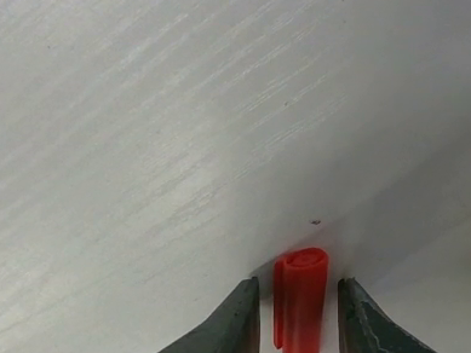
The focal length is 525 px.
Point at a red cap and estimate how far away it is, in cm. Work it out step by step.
Position in the image: (298, 314)
Edge pixels: (274, 313), (322, 313)
Span in the image = 322 - 274 = 48 px
Actual span ≈ 1.4 cm
Distance = focal length · actual span / span in the image = 525 · 1.4 / 48 = 15.3 cm
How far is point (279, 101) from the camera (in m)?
0.12
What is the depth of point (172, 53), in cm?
11.9
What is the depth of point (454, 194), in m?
0.14
